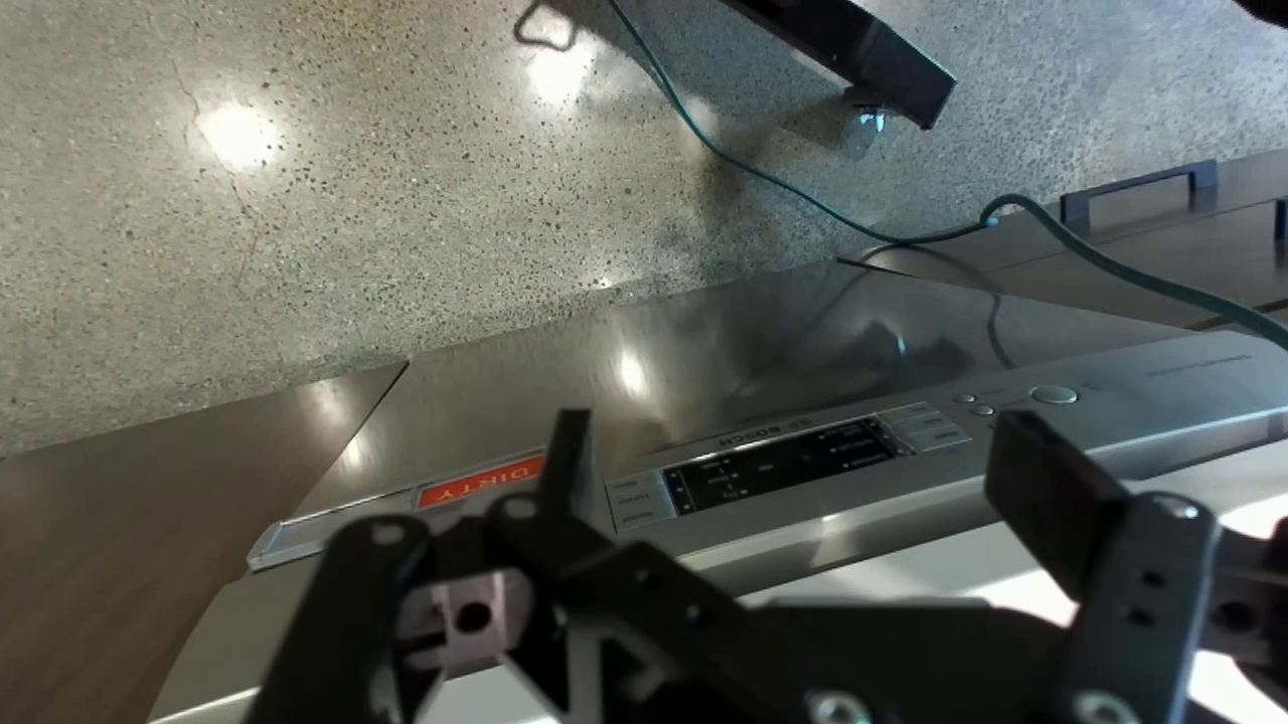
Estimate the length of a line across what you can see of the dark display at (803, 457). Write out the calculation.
Actual size: about 11.7 cm
Edges: (669, 492), (890, 435)
Size in pixels = sqrt((890 - 669)^2 + (492 - 435)^2) = 228 px
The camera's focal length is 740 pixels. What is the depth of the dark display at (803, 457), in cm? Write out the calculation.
Distance from the camera = focal length * actual size / size in pixels = 740 * 11.7 / 228 = 38.0 cm
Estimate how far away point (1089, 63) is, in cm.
111.8
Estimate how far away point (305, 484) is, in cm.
55.8
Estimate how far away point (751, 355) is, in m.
0.625
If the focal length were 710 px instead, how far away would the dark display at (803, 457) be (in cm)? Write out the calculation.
Distance from the camera = focal length * actual size / size in pixels = 710 * 11.7 / 228 = 36.4 cm
